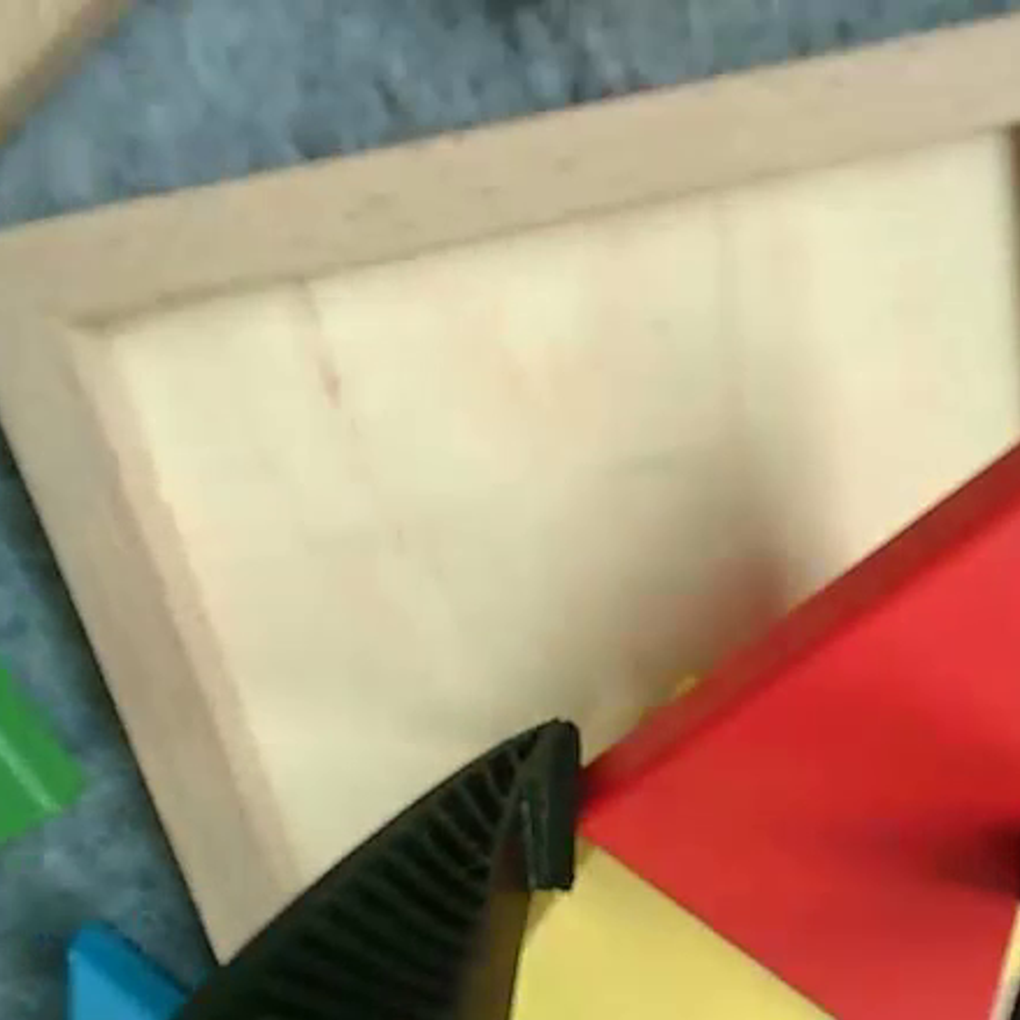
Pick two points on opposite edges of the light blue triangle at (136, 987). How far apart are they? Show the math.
Physical span: about 1.2 cm
Edge pixels: (68, 987), (177, 987)
Span in the image = 177 - 68 = 109 px
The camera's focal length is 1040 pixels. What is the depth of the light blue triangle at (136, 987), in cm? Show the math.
Distance from the camera = focal length * physical span / span in the image = 1040 * 1.2 / 109 = 11.4 cm
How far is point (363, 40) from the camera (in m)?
0.105
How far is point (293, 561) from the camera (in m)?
0.116
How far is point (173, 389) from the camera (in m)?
0.108
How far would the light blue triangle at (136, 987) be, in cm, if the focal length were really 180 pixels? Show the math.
Distance from the camera = focal length * physical span / span in the image = 180 * 1.2 / 109 = 2.0 cm
